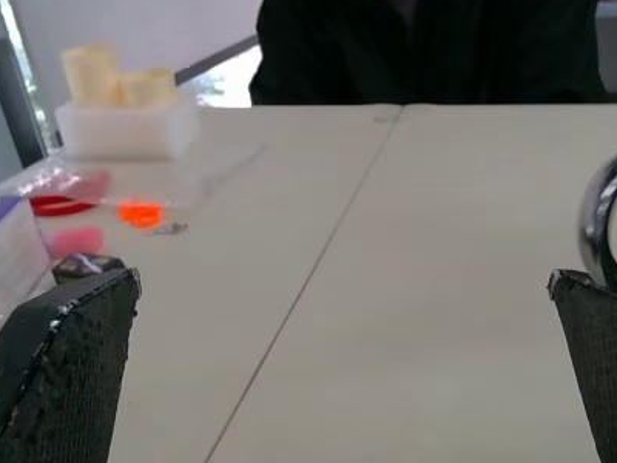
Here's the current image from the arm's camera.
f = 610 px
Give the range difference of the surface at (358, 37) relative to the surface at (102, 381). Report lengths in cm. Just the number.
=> 76.0
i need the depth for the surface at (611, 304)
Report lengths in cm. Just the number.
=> 8.5
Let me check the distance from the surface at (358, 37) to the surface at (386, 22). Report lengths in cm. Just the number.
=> 4.2
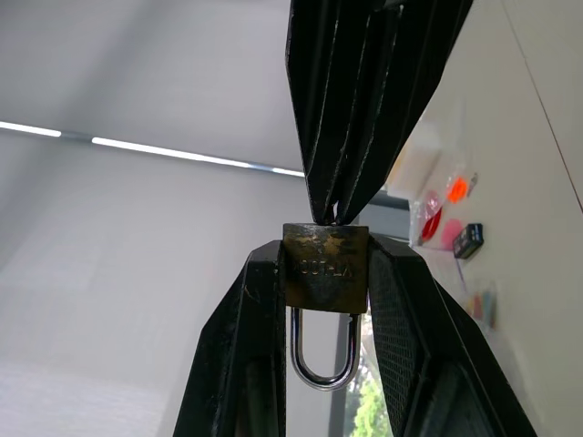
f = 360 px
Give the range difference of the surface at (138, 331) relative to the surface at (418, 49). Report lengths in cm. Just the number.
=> 73.0
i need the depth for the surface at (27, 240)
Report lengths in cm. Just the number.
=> 86.5
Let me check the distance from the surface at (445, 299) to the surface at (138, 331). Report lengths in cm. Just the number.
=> 85.7
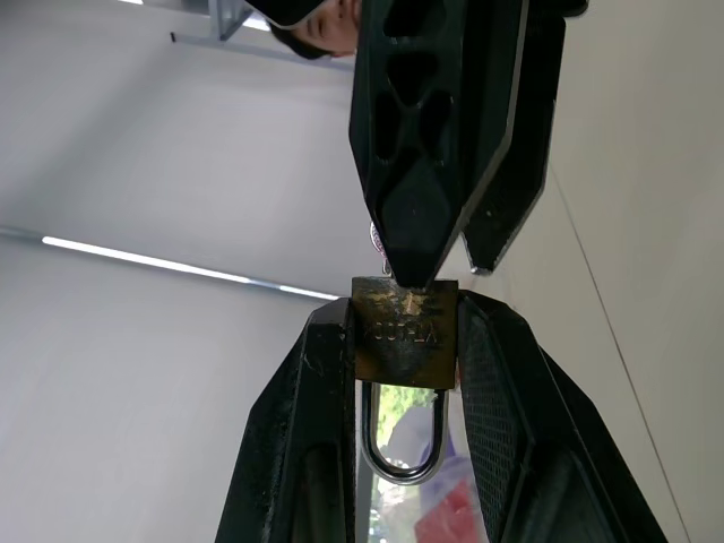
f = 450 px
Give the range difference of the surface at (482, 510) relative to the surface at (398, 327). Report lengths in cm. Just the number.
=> -2.2
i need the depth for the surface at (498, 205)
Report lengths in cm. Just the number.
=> 11.1
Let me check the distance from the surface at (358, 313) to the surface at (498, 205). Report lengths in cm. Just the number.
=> 4.5
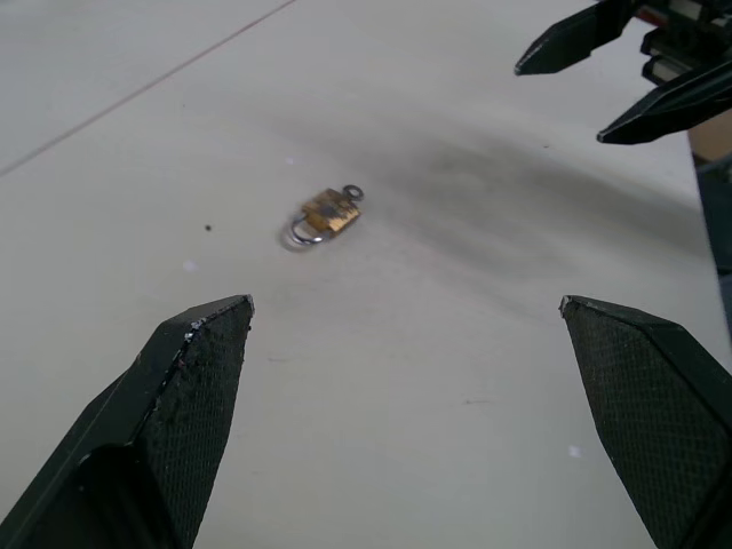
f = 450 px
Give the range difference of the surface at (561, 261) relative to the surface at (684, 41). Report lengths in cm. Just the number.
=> 5.4
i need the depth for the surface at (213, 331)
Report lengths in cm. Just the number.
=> 8.0
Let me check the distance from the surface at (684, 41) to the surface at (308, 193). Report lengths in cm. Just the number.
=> 18.8
